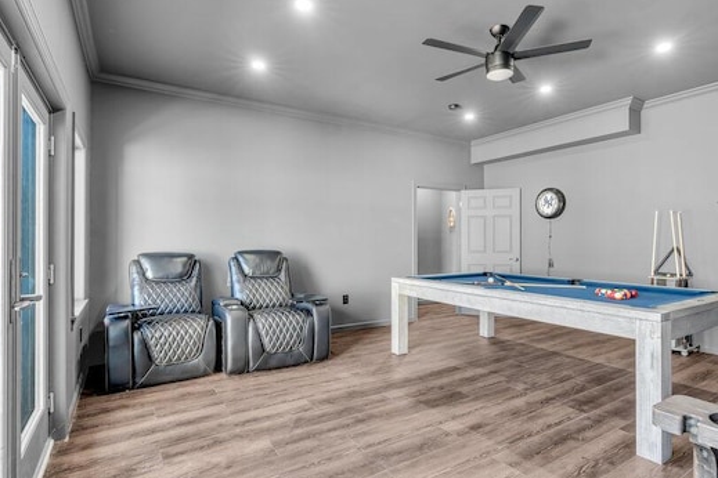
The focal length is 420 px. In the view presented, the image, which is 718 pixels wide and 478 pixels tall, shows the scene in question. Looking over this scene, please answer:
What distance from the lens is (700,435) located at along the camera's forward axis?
3.02 ft

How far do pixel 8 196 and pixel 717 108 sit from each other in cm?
561

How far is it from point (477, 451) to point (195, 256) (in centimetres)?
333

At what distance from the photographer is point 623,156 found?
491cm

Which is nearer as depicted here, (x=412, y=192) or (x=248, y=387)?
(x=248, y=387)

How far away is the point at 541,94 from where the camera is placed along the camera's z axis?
4480 millimetres

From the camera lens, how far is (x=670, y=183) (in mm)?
4454

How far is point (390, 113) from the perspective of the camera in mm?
5277

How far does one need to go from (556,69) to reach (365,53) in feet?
5.82

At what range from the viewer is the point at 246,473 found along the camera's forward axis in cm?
218

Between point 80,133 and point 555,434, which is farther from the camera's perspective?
point 80,133

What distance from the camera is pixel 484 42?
10.9 ft

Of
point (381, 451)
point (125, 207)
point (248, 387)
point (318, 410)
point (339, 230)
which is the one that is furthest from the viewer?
point (339, 230)

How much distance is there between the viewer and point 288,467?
2212mm

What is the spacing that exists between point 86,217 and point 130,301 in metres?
0.87

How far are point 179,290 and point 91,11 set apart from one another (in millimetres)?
2278

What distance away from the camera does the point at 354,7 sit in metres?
2.86

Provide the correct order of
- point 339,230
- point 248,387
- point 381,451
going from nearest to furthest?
point 381,451, point 248,387, point 339,230

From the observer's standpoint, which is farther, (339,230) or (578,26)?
(339,230)

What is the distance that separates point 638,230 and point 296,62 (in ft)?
13.8

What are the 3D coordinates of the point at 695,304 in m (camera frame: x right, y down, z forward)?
(2.09, 0.41, 2.50)

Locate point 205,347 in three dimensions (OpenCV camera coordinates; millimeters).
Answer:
(-1298, 926, 3700)

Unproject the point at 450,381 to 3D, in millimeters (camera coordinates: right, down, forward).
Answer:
(753, 1170, 3415)
